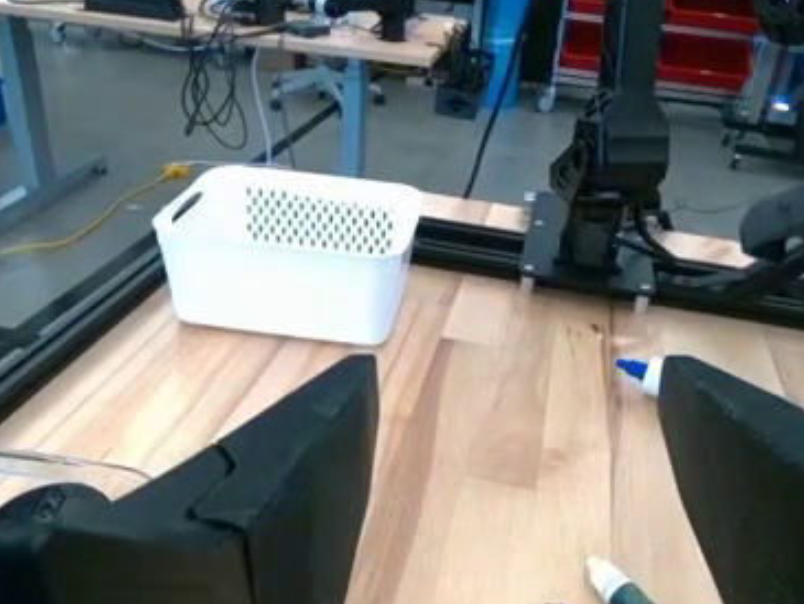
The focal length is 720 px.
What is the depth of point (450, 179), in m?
3.17
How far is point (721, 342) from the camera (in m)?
0.62
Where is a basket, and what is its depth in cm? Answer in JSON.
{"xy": [265, 219], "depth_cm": 66.8}
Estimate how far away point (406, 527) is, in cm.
40.9
